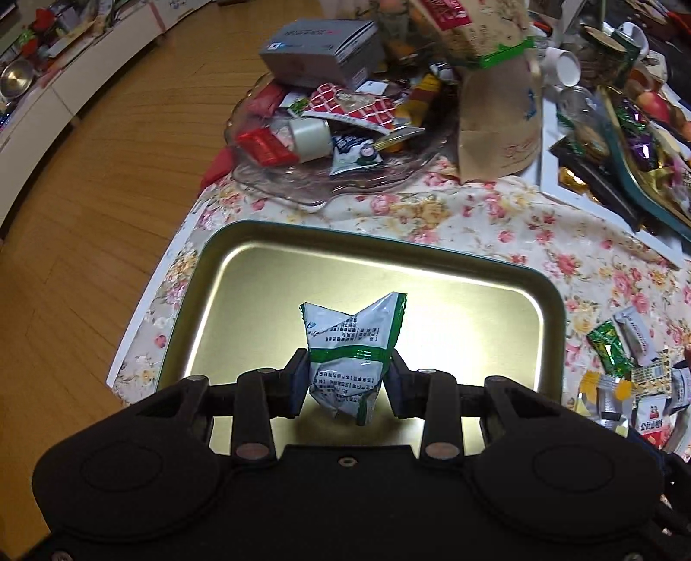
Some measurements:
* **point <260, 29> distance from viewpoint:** 1067 mm
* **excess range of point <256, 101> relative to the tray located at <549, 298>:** 110 mm
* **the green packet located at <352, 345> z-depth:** 132 mm
